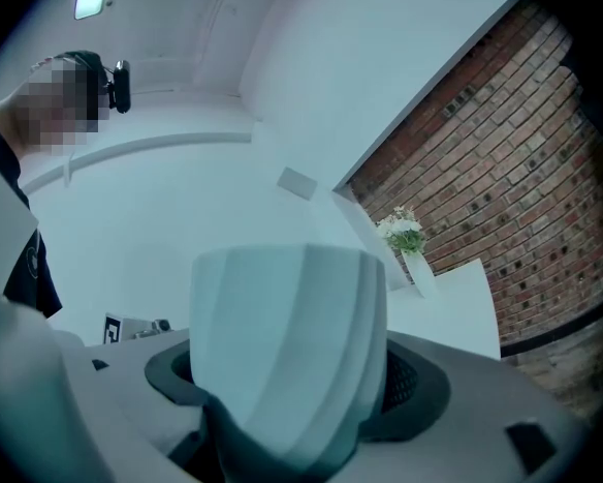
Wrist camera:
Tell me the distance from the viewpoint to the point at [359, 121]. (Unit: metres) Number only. 0.632
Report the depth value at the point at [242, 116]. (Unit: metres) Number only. 1.049
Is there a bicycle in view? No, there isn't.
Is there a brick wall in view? Yes, there is.
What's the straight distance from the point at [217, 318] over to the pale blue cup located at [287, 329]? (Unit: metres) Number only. 0.032
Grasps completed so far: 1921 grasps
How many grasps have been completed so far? So far, 1921 grasps have been completed.
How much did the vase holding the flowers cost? The photo can't show what the vase cost.
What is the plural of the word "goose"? Geese.
